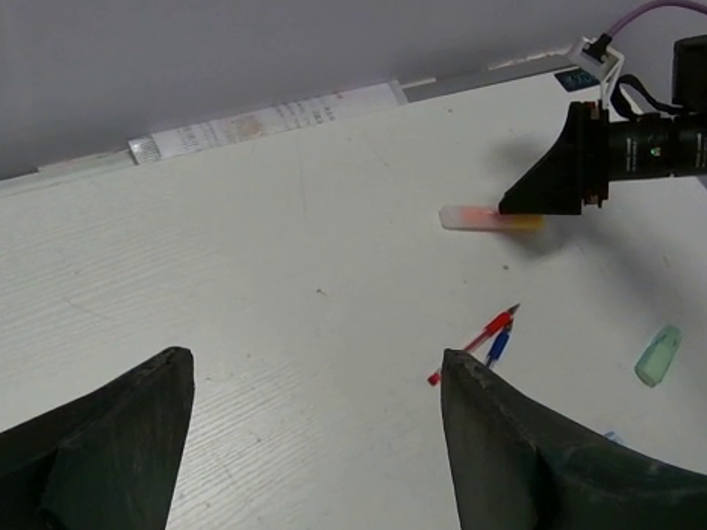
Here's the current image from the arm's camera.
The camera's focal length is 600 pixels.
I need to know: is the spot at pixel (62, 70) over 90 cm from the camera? No
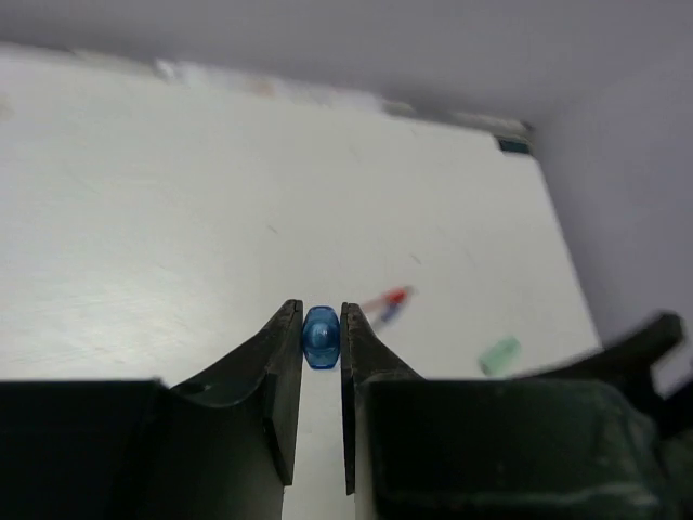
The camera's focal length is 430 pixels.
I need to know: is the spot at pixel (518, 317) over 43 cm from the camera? Yes
